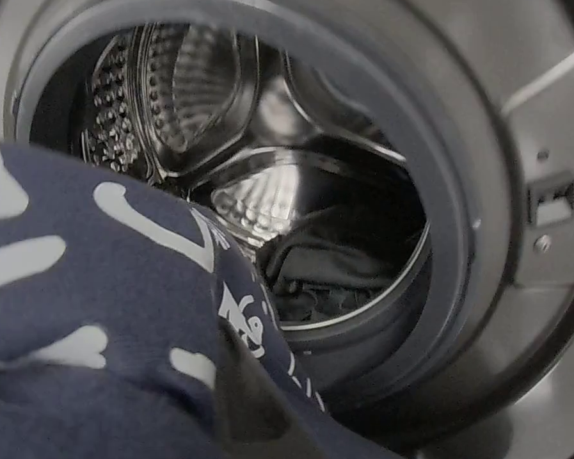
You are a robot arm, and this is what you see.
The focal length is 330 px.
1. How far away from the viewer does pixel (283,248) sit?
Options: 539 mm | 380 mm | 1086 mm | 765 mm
380 mm
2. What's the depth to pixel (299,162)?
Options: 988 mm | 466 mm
466 mm
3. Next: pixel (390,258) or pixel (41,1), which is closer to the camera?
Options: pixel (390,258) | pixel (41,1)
pixel (41,1)
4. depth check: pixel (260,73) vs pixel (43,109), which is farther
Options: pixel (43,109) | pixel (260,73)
pixel (260,73)
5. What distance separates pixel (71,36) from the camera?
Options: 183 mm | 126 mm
126 mm
